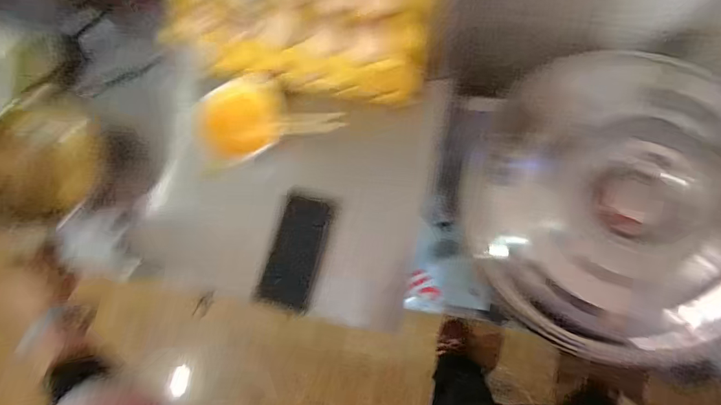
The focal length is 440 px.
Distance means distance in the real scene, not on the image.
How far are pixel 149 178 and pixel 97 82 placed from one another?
7.32 inches

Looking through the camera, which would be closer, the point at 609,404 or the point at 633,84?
the point at 633,84

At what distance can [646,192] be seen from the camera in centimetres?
56.1

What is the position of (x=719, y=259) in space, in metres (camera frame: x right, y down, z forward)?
(0.463, 0.073, 0.561)

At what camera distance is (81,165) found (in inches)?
26.17

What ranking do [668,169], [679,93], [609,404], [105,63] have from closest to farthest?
[668,169]
[679,93]
[105,63]
[609,404]

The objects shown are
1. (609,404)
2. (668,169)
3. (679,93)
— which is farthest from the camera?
(609,404)

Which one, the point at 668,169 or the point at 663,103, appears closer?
the point at 668,169

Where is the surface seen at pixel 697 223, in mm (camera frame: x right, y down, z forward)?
(433, 27, 559)

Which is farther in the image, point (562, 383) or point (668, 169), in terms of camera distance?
point (562, 383)

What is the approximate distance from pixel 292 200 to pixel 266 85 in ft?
0.517

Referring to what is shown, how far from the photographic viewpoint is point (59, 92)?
2.170 ft

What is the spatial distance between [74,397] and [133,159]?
1.184ft

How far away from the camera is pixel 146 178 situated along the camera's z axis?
2.219 ft

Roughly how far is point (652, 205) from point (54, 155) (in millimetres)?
841

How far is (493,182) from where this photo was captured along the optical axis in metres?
0.595

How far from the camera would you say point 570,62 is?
729 mm

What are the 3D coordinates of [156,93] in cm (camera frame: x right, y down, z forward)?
(-31.2, -16.7, 66.5)

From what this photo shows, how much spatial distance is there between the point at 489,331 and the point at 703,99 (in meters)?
0.839

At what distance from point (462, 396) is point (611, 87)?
2.961 feet

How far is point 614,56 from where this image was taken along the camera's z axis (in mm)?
686

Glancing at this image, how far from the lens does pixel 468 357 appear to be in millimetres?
1246

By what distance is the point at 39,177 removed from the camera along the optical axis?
64.3cm
